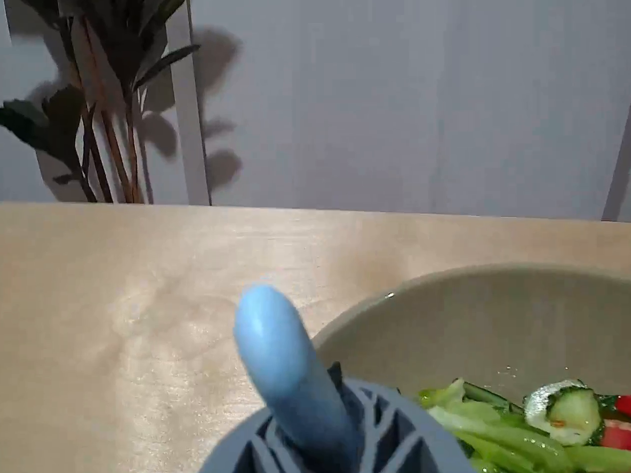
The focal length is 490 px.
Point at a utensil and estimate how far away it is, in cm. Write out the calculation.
Pixel: (297, 389)
Endpoints: (270, 409), (327, 371)
Span in pixels = √((327 - 270)² + (409 - 371)²) = 69 px
Real span ≈ 1.3 cm
Depth = focal length × real span / span in pixels = 490 × 1.3 / 69 = 9.2 cm
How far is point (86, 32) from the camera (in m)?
1.15
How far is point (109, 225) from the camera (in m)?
0.46
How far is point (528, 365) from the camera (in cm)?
22.3
